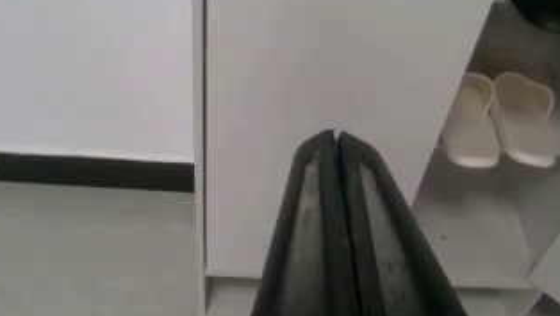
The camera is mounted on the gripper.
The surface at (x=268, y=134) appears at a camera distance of 56.6 centimeters.
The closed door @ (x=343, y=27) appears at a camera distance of 48.2 centimeters.
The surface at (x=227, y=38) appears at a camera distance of 48.5 centimeters.
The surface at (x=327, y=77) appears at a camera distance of 52.0 centimeters.
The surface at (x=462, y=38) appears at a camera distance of 49.4 centimeters.
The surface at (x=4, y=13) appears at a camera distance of 77.4 centimeters.
